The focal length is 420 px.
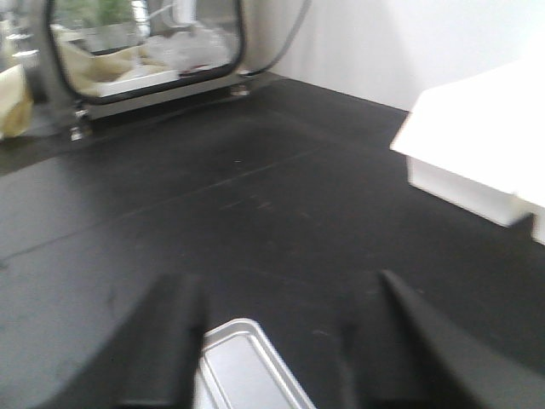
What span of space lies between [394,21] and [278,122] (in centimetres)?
27.7

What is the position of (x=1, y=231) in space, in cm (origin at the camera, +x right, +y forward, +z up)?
(-35.1, 54.8, -5.2)

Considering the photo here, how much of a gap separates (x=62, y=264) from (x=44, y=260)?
2.8 cm

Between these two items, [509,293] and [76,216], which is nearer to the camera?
[509,293]

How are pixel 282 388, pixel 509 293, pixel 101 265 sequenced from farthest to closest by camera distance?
pixel 101 265 > pixel 509 293 > pixel 282 388

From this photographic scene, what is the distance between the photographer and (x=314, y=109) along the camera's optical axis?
2.920ft

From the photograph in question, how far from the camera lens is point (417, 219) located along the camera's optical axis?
48.7cm

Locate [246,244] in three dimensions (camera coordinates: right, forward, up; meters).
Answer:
(-0.029, 0.470, -0.061)

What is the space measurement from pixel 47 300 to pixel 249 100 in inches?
27.23

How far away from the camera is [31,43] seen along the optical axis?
709 mm

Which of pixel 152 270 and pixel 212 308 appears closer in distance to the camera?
pixel 212 308

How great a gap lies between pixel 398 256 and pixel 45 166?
61.9 centimetres

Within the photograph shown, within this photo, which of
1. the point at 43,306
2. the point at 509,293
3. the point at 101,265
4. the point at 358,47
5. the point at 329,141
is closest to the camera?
the point at 509,293

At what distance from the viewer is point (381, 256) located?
1.421 ft

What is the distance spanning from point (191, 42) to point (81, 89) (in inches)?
10.25

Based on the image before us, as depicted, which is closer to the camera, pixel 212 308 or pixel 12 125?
pixel 212 308

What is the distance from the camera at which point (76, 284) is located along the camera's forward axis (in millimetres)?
436

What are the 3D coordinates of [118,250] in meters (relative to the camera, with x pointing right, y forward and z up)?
(-0.175, 0.482, -0.069)

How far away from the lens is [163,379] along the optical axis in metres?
0.072

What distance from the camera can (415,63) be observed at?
75.0 centimetres

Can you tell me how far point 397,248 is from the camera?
44.2 centimetres

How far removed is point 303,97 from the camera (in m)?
0.976

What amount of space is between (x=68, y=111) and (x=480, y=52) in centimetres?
75.4
